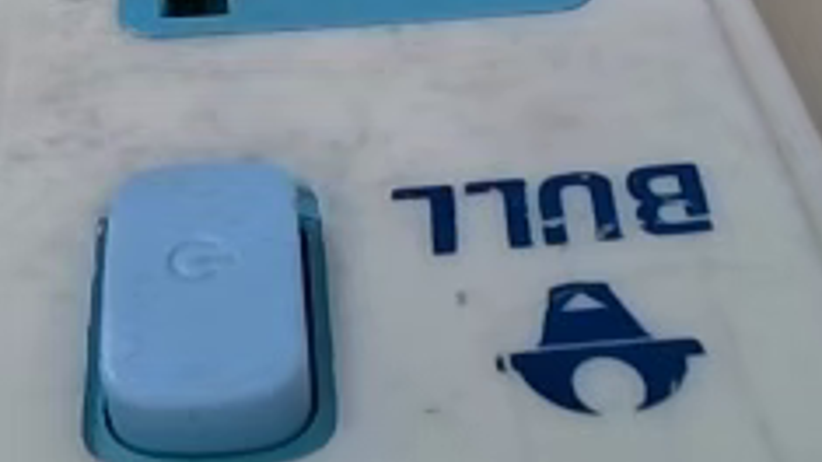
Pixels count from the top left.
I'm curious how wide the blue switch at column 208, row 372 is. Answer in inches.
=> Just about 0.4 inches.
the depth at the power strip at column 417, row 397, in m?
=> 0.070 meters.
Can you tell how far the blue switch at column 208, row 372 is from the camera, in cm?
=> Roughly 6.8 centimeters from the viewpoint.
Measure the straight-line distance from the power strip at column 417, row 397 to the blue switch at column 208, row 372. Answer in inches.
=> I get 0.4 inches.
